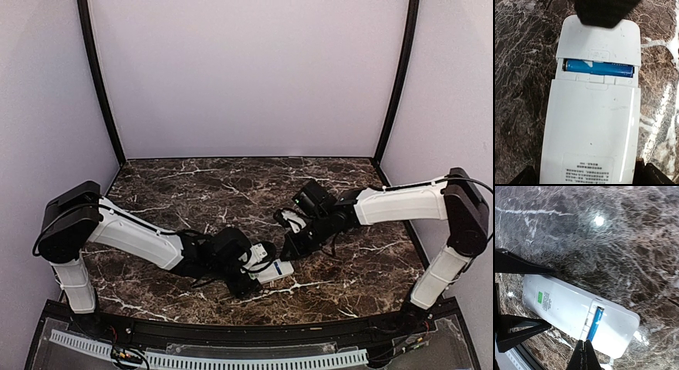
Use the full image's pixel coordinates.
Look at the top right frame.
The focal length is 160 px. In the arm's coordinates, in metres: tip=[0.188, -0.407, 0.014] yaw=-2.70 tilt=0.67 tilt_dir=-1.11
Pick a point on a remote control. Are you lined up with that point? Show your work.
Remote control: at (590, 131)
Where the gripper would land if it went straight down: (589, 174)
Offset right in the image ≈ 0.000 m
Offset up in the image ≈ 0.029 m
Image right, in the arm's axes = (cos(yaw), sin(yaw)) = (cos(-2.70), sin(-2.70)) = (-0.904, -0.427)
Image up, in the arm's axes = (-sin(yaw), cos(yaw)) = (0.427, -0.904)
Move = offset right · image right + offset up · image up = 0.000 · (-0.904, -0.427) + 0.029 · (0.427, -0.904) = (0.012, -0.026) m
New position = tip + move = (0.188, -0.407) + (0.012, -0.026) = (0.200, -0.433) m
Length of the move = √(0.012² + (-0.026)²) = 0.029 m
Lined up (within 0.02 m)? 0.029 ≥ 0.02, so no
